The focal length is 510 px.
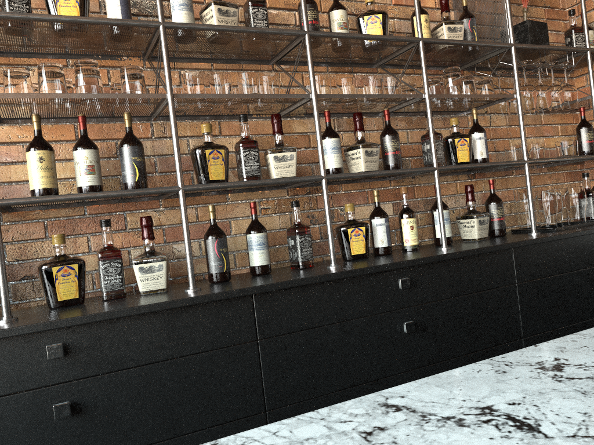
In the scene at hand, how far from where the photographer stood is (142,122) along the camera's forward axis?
2100mm

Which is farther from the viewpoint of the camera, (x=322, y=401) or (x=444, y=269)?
(x=444, y=269)

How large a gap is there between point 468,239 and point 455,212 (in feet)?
0.96

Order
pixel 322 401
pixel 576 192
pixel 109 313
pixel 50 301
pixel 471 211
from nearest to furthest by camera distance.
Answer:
1. pixel 109 313
2. pixel 50 301
3. pixel 322 401
4. pixel 471 211
5. pixel 576 192

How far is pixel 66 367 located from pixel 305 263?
3.16 ft

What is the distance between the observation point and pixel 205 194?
2175mm

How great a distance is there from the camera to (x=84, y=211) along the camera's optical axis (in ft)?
6.53

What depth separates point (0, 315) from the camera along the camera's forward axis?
171cm

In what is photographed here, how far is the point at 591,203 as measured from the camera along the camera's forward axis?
9.45 ft

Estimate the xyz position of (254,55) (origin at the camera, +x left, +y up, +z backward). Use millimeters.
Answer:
(182, 724, -2226)

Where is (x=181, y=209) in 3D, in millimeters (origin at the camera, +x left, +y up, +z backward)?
(398, 45, -1768)

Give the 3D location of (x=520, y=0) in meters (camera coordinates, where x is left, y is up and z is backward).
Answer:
(-1.32, 1.32, -3.05)

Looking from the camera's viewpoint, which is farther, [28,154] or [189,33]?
[189,33]

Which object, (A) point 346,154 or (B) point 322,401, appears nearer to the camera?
(B) point 322,401

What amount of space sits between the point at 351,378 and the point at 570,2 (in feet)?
9.12

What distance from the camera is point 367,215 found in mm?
2521

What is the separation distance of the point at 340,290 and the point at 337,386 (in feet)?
1.14

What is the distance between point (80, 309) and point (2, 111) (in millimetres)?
750

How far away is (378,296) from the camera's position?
1.95 metres

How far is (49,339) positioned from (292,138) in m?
1.34

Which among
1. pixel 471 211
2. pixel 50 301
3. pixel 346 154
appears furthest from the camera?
pixel 471 211

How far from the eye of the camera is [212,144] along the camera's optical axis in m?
1.96

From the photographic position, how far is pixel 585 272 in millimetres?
2461
